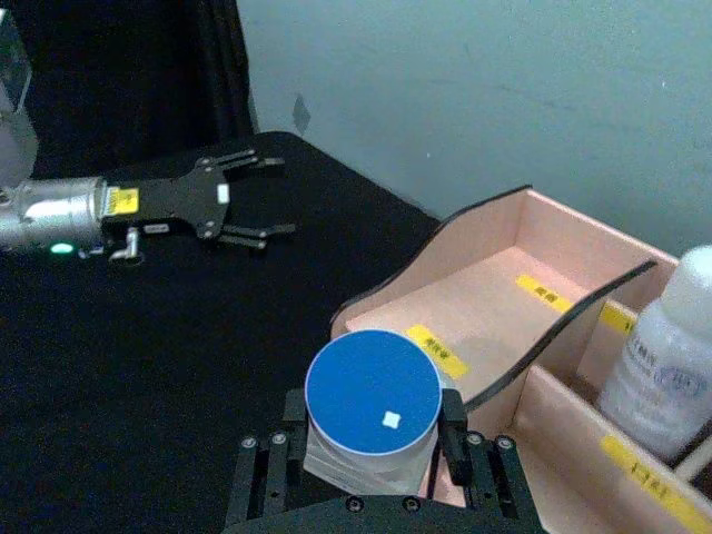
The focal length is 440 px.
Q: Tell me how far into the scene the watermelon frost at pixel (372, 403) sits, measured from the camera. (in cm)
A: 14.6 centimetres
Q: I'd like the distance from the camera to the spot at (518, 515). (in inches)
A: 4.4 inches
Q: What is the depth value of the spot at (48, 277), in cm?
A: 50.3 centimetres
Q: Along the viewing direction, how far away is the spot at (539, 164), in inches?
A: 16.7 inches
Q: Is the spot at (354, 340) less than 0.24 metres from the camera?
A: yes
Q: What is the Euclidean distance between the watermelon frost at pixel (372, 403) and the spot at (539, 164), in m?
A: 0.360 metres
